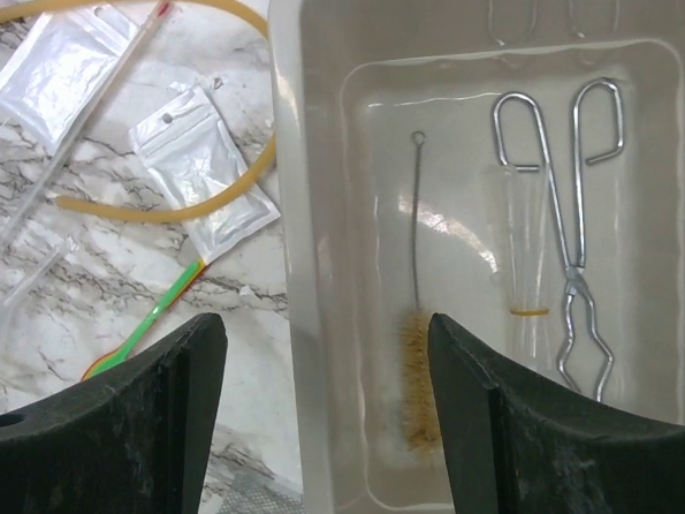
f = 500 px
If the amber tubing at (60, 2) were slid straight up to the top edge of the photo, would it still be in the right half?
no
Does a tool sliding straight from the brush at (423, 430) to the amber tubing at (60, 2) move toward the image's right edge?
no
